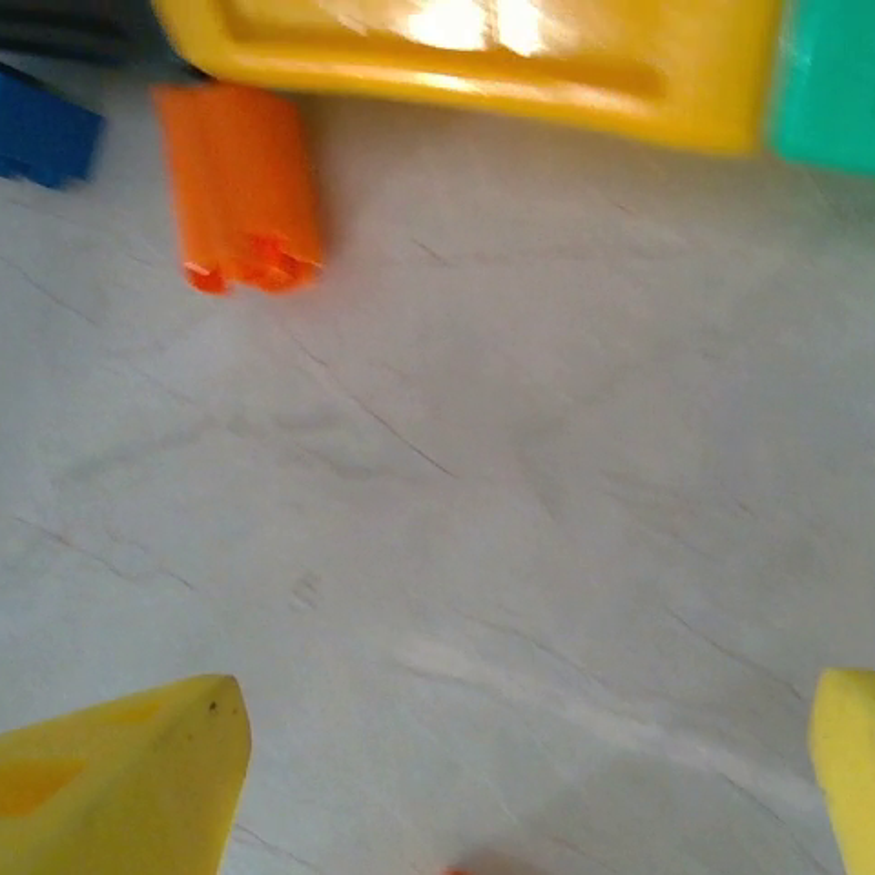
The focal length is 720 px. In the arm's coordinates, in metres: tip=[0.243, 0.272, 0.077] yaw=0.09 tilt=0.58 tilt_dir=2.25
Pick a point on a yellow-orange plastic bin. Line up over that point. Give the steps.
Yellow-orange plastic bin: pixel (662, 72)
Spot straight below the gripper: (629, 605)
Offset right in the image ≈ 0.016 m
Offset up in the image ≈ 0.094 m
Image right, in the arm's axes = (cos(yaw), sin(yaw)) = (cos(0.09), sin(0.09)) = (0.996, 0.090)
Image up, in the arm's axes = (-sin(yaw), cos(yaw)) = (-0.090, 0.996)
Move = offset right * image right + offset up * image up = 0.016 * (0.996, 0.090) + 0.094 * (-0.090, 0.996) = (0.007, 0.095) m
Target = tip + move = (0.243, 0.272) + (0.007, 0.095) = (0.250, 0.367) m
Distance to move = sqrt(0.007^2 + 0.095^2) = 0.095 m
Lined up before the move (within 0.02 m)? 0.095 >= 0.02, so no
